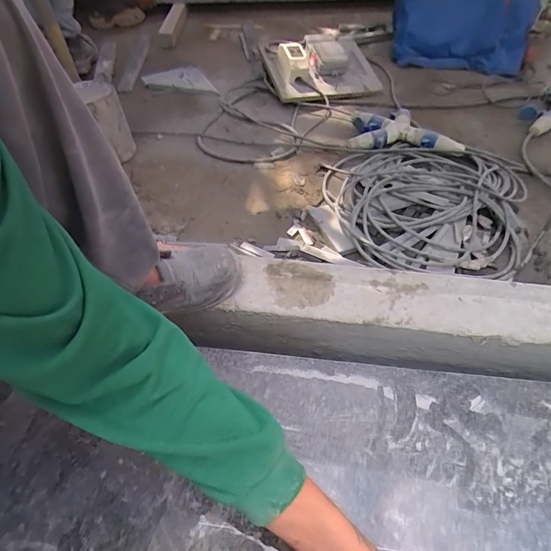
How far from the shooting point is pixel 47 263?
0.225 m

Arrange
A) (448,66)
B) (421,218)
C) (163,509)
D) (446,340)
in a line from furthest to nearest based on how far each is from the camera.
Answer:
(448,66) → (421,218) → (446,340) → (163,509)

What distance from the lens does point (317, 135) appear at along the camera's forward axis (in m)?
1.279

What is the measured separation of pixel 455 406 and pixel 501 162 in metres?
0.826

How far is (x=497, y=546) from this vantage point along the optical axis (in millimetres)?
408

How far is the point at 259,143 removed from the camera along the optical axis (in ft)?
3.951

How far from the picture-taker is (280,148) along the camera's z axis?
1.195m

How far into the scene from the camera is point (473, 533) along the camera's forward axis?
415mm

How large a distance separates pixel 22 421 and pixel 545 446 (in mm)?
660

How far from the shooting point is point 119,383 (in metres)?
0.291

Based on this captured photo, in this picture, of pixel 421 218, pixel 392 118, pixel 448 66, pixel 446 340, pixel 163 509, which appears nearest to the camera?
pixel 163 509

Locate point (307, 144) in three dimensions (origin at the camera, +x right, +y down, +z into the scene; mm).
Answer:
(100, -407, 1188)

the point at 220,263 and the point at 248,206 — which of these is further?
the point at 248,206

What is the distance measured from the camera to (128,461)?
0.458m

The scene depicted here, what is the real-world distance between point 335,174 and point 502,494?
2.822 feet

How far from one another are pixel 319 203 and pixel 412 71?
1.010 m

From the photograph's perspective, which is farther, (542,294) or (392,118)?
(392,118)

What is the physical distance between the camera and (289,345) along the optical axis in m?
0.643

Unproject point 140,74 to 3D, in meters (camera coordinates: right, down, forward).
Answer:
(-0.532, -0.795, 1.506)

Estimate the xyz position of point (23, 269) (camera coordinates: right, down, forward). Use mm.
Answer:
(-143, -3, 216)

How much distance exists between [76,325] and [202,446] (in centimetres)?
13.4

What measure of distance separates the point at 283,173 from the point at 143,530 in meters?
0.915

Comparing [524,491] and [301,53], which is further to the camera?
[301,53]
